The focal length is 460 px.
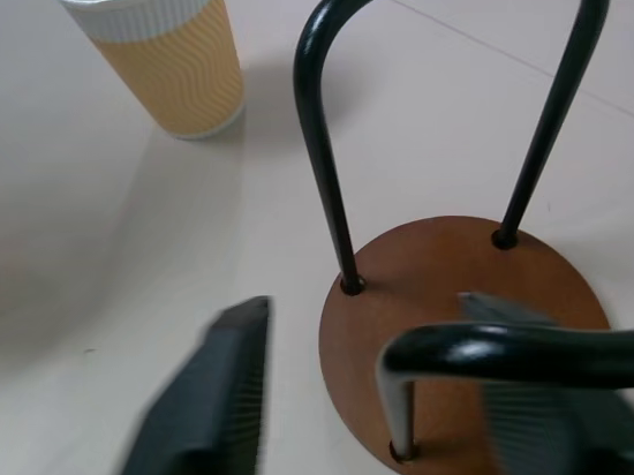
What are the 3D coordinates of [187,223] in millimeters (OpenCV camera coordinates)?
(-67, -7, 234)

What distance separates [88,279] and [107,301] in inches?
0.73

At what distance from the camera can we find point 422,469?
150 millimetres

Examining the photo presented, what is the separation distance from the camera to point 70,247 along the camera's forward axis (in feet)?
0.776

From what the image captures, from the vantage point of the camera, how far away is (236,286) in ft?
0.689

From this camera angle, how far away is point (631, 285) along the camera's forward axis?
7.10 inches

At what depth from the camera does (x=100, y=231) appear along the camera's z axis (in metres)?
0.239

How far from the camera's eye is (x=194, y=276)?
21.7 centimetres

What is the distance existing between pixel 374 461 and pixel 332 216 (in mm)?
88

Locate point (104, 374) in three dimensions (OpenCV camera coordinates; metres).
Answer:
(-0.094, 0.060, 0.197)

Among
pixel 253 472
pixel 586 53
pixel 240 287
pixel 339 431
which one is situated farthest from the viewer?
pixel 240 287

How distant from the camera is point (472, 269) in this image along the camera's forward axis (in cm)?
18.2

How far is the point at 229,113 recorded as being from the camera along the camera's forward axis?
0.256 metres

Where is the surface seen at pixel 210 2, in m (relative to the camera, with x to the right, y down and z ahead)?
(-0.047, -0.104, 0.204)

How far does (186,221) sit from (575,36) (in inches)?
7.29

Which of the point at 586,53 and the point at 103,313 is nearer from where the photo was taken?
the point at 586,53

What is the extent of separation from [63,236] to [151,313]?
74mm

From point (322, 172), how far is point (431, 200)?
111mm

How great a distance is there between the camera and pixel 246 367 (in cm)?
7.0

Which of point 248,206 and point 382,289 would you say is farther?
point 248,206

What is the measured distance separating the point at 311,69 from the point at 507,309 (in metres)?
0.064

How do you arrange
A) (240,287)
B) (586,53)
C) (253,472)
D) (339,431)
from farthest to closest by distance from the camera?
(240,287) → (339,431) → (586,53) → (253,472)
